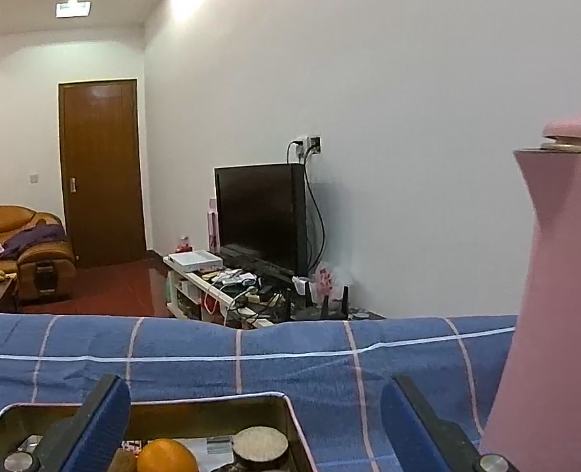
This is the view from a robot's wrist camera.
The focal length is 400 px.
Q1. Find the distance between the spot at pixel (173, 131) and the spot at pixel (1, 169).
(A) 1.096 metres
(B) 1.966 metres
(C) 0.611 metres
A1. (B) 1.966 metres

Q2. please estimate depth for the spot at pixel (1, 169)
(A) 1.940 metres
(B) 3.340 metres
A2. (B) 3.340 metres

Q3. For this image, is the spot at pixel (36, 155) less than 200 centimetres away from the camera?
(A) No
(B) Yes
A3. (A) No

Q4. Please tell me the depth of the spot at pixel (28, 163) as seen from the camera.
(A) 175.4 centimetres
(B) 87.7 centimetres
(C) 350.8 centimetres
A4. (C) 350.8 centimetres

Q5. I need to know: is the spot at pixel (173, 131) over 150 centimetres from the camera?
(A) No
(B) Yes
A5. (B) Yes

